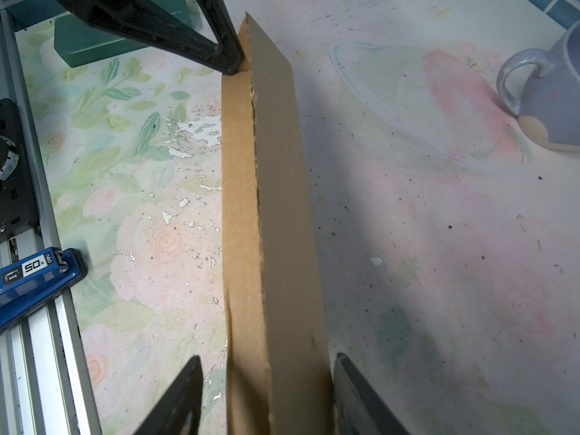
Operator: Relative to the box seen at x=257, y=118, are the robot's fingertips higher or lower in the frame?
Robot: lower
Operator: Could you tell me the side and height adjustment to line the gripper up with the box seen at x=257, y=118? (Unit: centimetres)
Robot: 0.2 centimeters left, then 7.7 centimeters up
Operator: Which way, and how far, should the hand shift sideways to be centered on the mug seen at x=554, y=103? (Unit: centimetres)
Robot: 28.6 centimeters right
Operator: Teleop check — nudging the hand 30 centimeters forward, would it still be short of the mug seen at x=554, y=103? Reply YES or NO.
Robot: NO
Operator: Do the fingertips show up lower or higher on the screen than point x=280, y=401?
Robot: higher
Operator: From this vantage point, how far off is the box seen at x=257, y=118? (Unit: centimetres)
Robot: approx. 13.5 centimeters
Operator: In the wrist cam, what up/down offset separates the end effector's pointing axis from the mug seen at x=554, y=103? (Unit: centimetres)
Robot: 8.2 centimeters up
